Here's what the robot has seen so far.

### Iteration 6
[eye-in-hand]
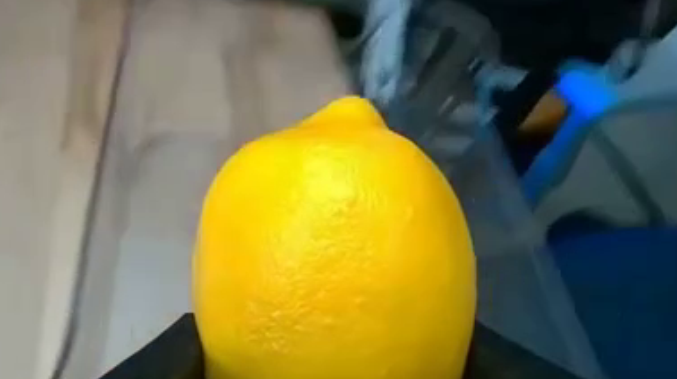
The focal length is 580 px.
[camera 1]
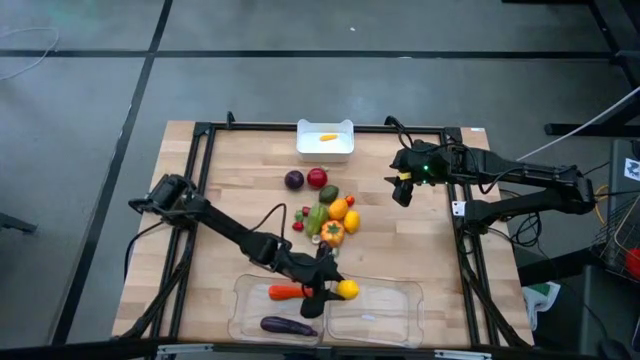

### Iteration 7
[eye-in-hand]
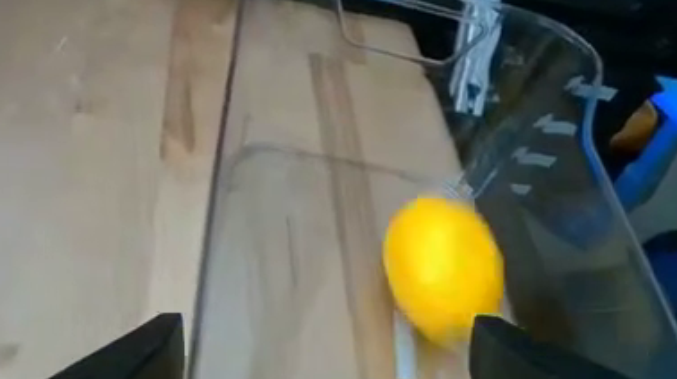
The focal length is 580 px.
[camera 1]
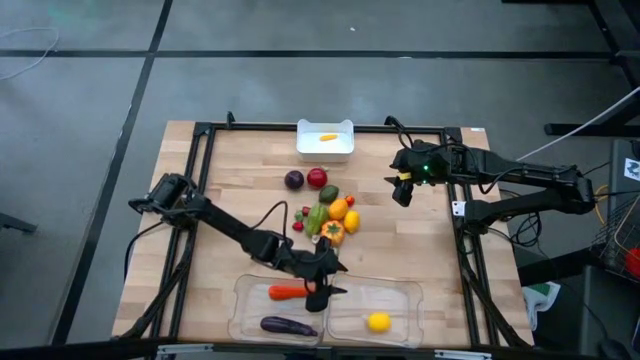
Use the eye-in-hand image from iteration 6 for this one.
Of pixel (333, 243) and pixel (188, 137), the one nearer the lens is pixel (333, 243).
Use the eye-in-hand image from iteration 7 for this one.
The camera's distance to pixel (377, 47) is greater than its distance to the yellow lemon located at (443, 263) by 0.199 metres.
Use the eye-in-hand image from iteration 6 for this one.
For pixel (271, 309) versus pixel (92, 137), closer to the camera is pixel (271, 309).
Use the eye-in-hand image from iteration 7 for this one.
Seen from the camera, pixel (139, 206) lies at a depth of 0.280 metres.
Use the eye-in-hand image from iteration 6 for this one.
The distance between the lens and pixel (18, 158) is 0.275 metres.
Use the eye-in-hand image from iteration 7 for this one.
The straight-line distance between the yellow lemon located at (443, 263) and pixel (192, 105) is 0.178 metres.
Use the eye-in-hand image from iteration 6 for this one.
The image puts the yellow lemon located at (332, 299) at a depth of 0.082 metres.
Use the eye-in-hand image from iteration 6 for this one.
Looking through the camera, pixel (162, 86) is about 0.353 metres away.
